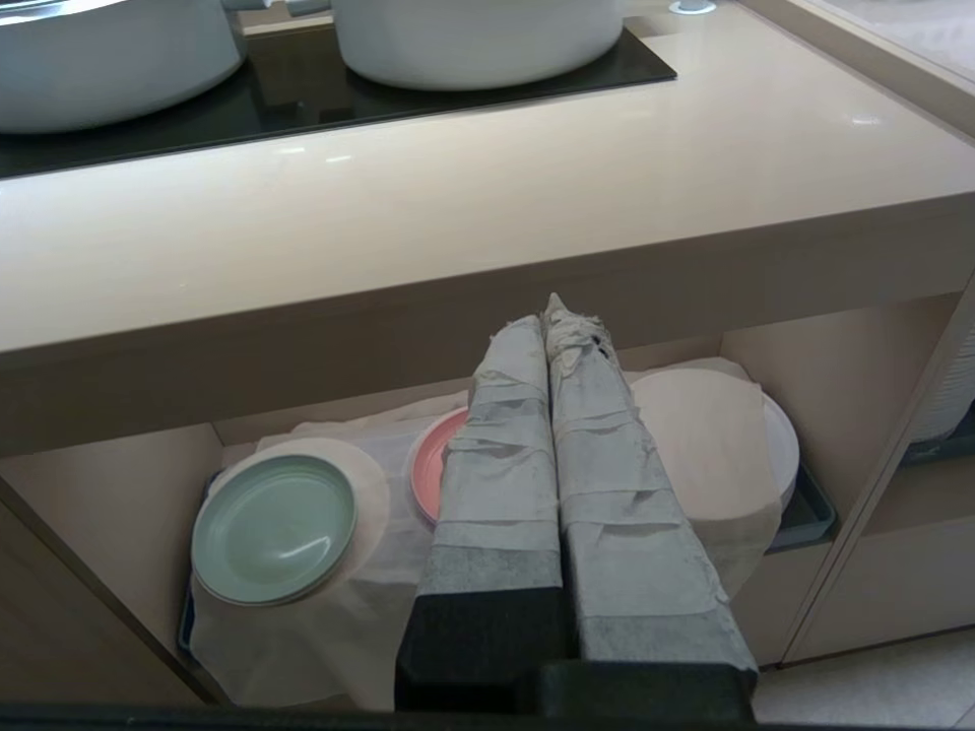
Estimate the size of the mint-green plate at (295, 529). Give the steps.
Actual size ≈ 18.6 cm
Edges: (194, 529), (353, 529)
Apparent size = 353 - 194 = 159 px
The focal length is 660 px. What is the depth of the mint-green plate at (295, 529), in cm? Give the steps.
Distance = focal length · actual size / apparent size = 660 · 18.6 / 159 = 77.2 cm
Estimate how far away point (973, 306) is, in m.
0.54
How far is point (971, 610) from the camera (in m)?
1.00
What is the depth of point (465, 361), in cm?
46.2
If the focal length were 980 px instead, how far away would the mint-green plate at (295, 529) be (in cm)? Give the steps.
Distance = focal length · actual size / apparent size = 980 · 18.6 / 159 = 114.6 cm
